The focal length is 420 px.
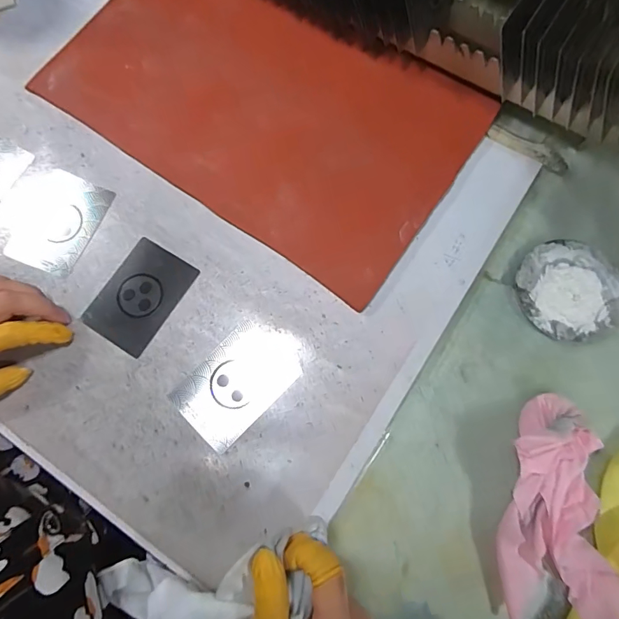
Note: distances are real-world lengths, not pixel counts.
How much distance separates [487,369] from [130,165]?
1.162 feet

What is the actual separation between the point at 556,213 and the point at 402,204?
0.452 feet

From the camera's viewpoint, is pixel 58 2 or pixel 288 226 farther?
pixel 58 2

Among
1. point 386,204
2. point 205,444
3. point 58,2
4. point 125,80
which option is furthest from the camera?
point 58,2

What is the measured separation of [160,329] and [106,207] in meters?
0.127

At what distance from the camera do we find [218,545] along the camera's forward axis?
29.9 centimetres

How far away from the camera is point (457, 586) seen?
303 millimetres

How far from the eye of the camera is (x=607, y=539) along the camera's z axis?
0.944 feet

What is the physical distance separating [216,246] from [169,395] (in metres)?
0.129

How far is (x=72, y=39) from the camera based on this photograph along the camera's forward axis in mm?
427

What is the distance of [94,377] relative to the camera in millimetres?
337

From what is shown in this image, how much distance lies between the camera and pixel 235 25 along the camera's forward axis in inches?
16.54

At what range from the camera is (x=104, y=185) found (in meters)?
0.383

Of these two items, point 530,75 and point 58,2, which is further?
point 58,2

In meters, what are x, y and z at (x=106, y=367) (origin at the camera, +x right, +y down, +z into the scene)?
(-0.162, 0.046, 0.339)

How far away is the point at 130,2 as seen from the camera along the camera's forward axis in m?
0.435

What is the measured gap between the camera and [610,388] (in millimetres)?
326

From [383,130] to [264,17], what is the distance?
0.175 meters

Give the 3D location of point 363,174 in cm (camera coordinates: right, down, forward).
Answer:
(4.6, -11.5, 36.2)

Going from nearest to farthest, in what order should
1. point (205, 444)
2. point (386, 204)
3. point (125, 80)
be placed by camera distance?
point (205, 444)
point (386, 204)
point (125, 80)

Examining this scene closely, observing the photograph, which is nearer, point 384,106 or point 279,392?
point 279,392

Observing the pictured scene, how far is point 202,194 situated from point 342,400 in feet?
0.701

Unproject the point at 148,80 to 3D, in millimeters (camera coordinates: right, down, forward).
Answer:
(-154, -219, 407)
